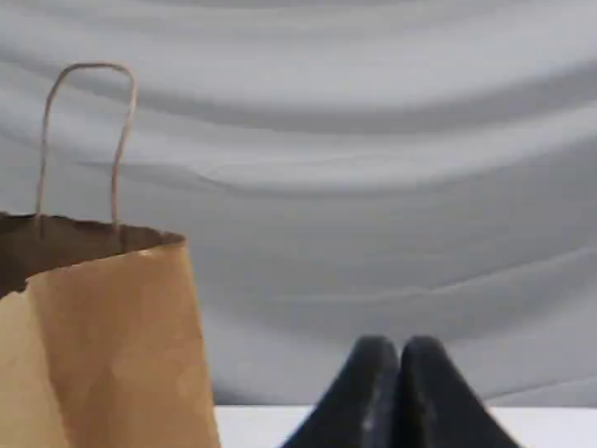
> If you measured straight from the surface at x=567, y=394 to the surface at x=64, y=60 with a ruler, what would you get?
[A] 0.212 m
[B] 0.505 m
[C] 0.327 m
[D] 0.778 m
D
> If you measured straight from the surface at x=186, y=424 to the surface at x=406, y=160 with a ruler, what would you get?
[A] 0.598 m
[B] 0.342 m
[C] 1.824 m
[D] 1.044 m
A
> If you measured straight from the surface at x=513, y=399 to the surface at x=387, y=320 with a ruler, what would you get?
[A] 0.383 m
[B] 0.219 m
B
> Is the surface at x=355, y=5 or the surface at x=567, y=394 the nearer one?
[A] the surface at x=567, y=394
[B] the surface at x=355, y=5
B
> Let me know the depth of the surface at x=64, y=60.
[A] 0.908 m
[B] 0.485 m
A
> I'd like the distance from the camera to the surface at x=513, y=399.
[A] 1.038 m
[B] 4.608 m
[C] 2.187 m
[D] 0.493 m
A
